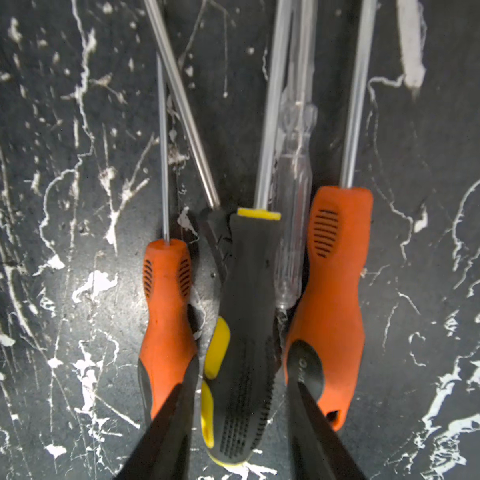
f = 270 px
1. For pointing straight at the orange-handled screwdriver at pixel x=325, y=337, is the needed shift up or down in the camera frame?
I'd say up.
2. Does the end effector have to travel left to line up with the orange-handled screwdriver at pixel x=325, y=337?
No.
